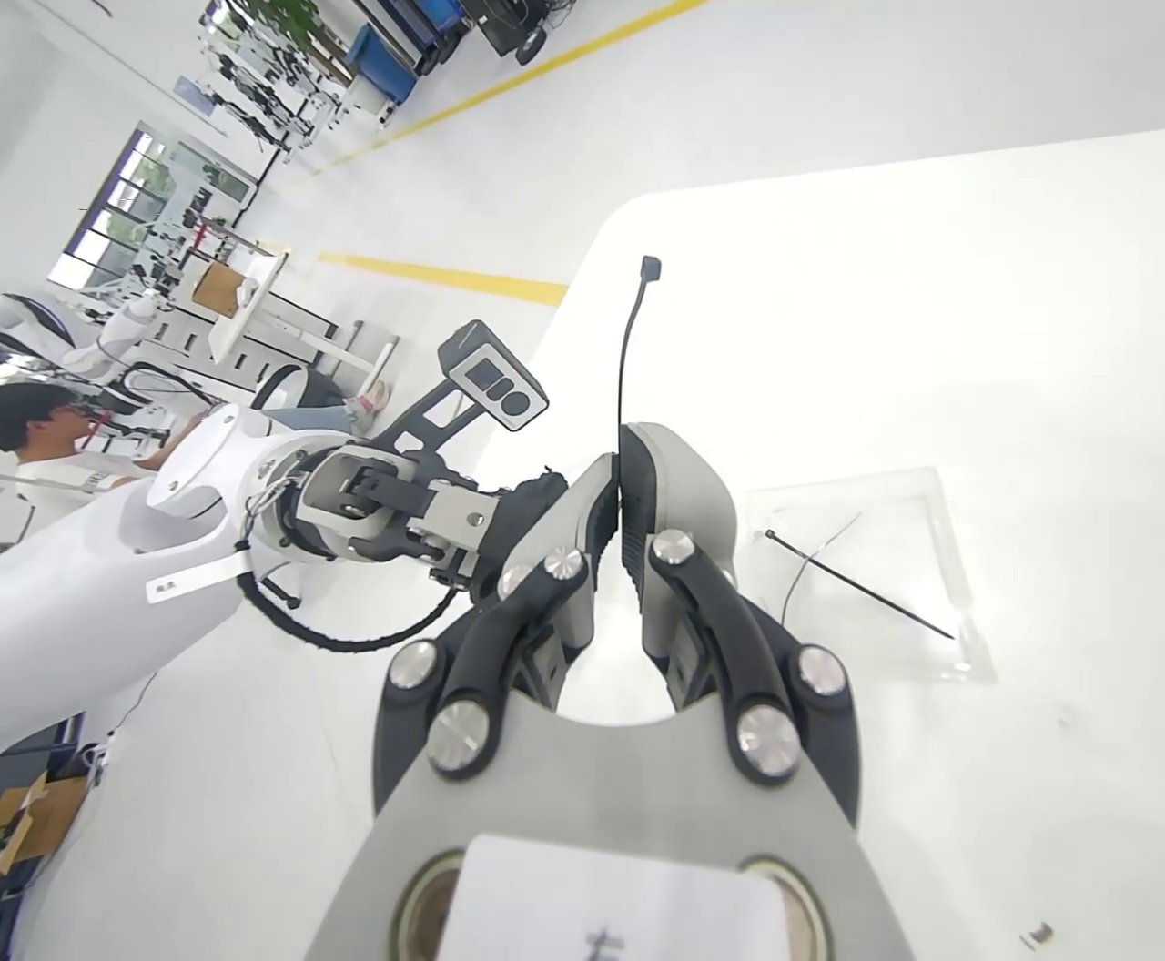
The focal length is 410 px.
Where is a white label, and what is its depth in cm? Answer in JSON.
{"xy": [523, 902], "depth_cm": 4.5}
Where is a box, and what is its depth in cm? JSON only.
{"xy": [220, 281], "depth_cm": 209.0}
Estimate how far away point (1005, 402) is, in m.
0.218
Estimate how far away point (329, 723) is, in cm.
159.9
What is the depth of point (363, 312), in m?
2.943
